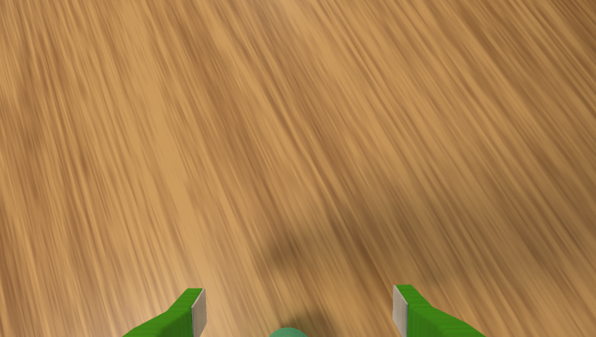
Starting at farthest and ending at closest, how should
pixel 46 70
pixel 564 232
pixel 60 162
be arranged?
pixel 46 70
pixel 60 162
pixel 564 232

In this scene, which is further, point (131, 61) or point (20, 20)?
point (20, 20)

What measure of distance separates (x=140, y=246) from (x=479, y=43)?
29.5cm

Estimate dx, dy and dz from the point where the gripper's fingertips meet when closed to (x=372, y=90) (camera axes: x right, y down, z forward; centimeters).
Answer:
(5.5, -13.5, 5.3)

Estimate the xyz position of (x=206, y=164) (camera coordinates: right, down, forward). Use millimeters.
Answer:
(-72, -3, 227)

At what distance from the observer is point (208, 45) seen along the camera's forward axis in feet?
0.81

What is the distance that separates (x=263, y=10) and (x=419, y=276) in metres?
0.24

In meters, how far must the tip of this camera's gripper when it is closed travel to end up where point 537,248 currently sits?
0.15

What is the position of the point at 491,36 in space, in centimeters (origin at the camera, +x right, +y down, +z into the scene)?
(14.1, -9.6, 21.1)

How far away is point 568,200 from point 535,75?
3.43 inches

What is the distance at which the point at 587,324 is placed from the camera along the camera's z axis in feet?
0.56

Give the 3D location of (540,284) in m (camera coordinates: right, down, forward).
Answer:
(0.150, 0.072, 0.179)

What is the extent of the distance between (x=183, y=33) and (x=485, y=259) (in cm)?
28.9

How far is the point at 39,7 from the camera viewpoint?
282 millimetres

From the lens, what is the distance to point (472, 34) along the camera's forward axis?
0.21m

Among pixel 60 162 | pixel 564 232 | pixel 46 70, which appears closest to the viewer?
pixel 564 232

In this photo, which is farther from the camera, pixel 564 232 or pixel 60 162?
pixel 60 162

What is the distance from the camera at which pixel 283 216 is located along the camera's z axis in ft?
0.69

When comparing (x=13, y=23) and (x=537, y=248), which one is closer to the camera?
(x=537, y=248)

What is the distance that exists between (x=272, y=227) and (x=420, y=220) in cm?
10.3

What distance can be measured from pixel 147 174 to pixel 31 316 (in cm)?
14.0

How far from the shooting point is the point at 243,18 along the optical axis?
0.24 metres

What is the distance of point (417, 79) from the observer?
0.21 m

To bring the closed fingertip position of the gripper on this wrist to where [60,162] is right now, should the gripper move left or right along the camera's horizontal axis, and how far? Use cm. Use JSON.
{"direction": "left", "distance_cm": 20.2}

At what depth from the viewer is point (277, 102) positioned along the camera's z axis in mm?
227

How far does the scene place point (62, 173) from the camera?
24.4cm
